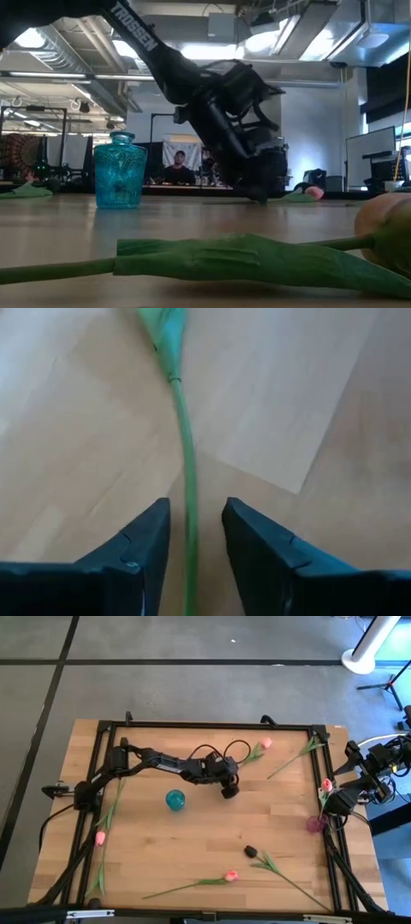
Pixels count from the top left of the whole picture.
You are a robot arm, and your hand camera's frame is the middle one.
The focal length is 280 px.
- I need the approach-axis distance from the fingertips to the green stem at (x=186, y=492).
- About 0.010 m.
